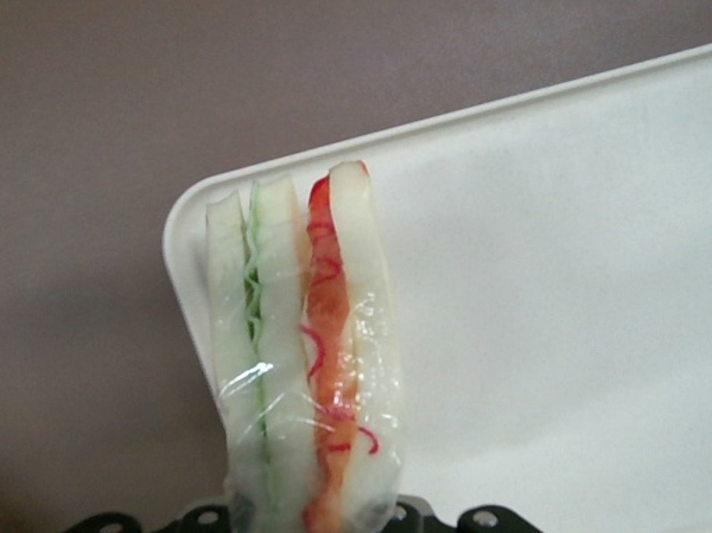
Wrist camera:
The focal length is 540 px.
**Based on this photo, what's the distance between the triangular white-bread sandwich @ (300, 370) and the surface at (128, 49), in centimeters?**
19.4 cm

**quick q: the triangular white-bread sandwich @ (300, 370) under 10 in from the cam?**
Yes

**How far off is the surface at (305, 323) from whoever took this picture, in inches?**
5.7 in

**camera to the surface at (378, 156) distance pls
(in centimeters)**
26.0 cm

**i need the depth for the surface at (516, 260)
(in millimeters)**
266 mm

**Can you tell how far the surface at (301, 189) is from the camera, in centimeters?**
25.8 cm

